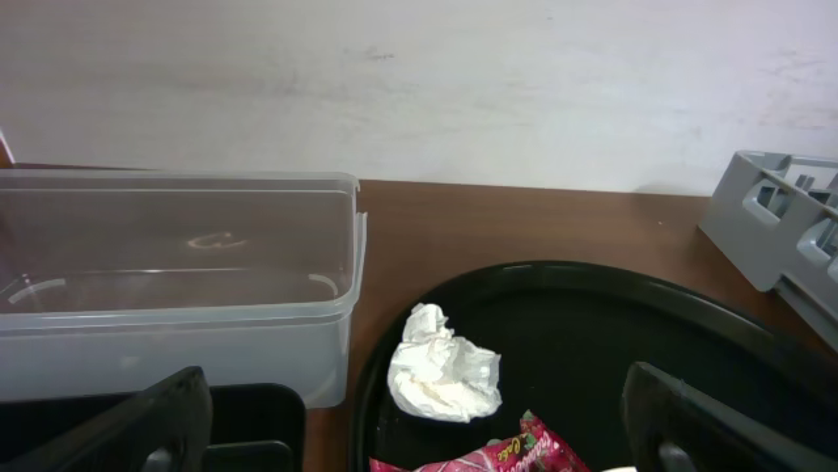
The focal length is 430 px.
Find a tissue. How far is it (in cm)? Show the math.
Position in the image: (443, 369)
Edges: (395, 349), (497, 388)
Apparent size = sqrt((497 - 395)^2 + (388 - 349)^2) = 109 px
Physical size ≈ 7.5 cm
Distance from the camera = focal length * physical size / apparent size = 430 * 7.5 / 109 = 29.6 cm
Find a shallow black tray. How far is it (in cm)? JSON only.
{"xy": [574, 319], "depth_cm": 38.1}
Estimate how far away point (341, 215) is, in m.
0.39
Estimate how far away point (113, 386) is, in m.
0.24
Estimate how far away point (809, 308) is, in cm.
38.6
